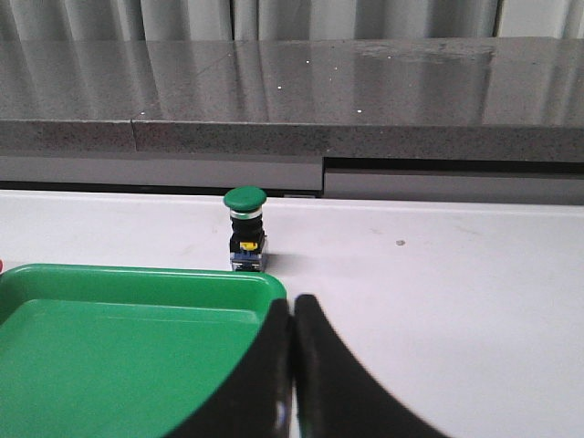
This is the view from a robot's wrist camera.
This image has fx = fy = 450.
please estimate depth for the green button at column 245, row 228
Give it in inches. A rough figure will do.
Somewhere near 16 in.
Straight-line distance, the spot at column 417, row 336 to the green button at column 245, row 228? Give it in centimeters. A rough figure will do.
Around 17 cm.
